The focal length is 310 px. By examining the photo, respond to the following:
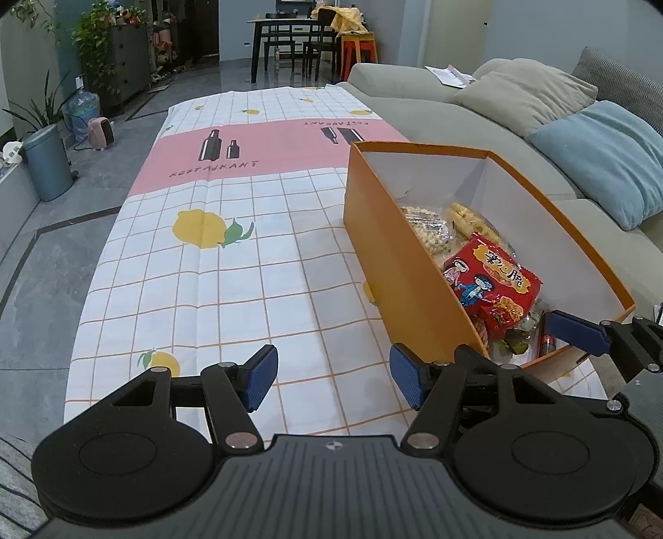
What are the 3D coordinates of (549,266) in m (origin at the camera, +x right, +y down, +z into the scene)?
(0.294, -0.015, 0.345)

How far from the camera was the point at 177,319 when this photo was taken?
0.944ft

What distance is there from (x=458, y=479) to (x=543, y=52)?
1.751 m

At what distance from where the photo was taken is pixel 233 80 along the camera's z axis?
9.235ft

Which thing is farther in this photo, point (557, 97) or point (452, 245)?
point (557, 97)

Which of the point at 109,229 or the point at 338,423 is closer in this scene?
the point at 338,423

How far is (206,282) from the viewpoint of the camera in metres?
0.323

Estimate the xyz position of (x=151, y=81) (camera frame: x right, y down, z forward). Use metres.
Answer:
(-2.266, -2.461, 2.812)

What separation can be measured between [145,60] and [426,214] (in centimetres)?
405.3

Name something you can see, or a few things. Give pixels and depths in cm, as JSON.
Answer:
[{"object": "checked tablecloth", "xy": [232, 282], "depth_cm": 32.6}, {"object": "orange box", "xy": [398, 265], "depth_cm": 26.1}]

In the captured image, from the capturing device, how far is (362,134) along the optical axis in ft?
2.124

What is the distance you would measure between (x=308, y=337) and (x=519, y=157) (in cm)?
73.9

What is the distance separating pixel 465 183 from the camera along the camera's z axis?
1.324 ft

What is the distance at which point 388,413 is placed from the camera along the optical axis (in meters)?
0.242

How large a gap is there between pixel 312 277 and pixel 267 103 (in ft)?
2.335

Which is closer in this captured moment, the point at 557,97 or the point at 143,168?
the point at 143,168

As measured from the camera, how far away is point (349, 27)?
2.272 meters

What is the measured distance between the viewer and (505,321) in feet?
0.751
